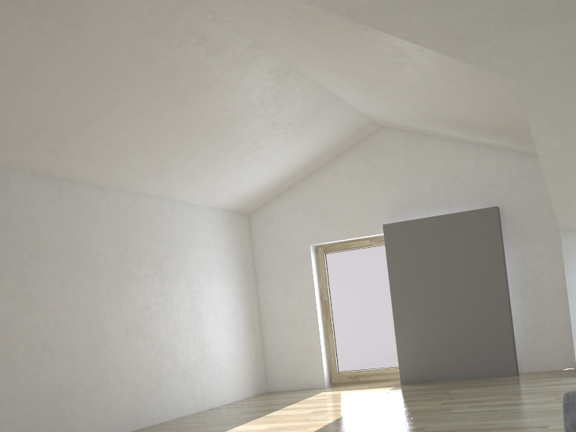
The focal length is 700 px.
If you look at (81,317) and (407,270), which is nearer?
(81,317)

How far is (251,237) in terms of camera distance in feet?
36.0

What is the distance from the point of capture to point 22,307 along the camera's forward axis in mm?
6841

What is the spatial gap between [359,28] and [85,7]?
80.1 inches

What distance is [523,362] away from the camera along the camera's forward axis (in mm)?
8927

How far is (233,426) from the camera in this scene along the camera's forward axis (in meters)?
7.20

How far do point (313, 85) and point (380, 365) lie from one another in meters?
4.27

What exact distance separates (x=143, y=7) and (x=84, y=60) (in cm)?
71

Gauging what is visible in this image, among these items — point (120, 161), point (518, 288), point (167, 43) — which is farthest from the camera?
point (518, 288)

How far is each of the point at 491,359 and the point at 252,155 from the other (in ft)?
13.4

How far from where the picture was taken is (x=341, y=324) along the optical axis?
10.4 m

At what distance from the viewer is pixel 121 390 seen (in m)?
7.80

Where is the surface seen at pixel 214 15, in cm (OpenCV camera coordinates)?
(-61, -169, 629)

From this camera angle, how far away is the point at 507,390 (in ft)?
23.8

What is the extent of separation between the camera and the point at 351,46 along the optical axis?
6104 mm

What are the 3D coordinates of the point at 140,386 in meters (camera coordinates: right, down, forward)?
(-1.69, 1.96, 8.08)

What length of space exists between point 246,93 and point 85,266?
2.51m

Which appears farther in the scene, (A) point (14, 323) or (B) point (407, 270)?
(B) point (407, 270)

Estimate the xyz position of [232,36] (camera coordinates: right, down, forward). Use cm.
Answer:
(-49, -161, 667)

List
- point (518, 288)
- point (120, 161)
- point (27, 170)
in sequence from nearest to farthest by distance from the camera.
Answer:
point (27, 170) < point (120, 161) < point (518, 288)

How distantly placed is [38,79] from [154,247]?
3.12 meters

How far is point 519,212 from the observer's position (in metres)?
9.16

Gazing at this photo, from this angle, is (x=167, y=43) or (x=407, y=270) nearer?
(x=167, y=43)
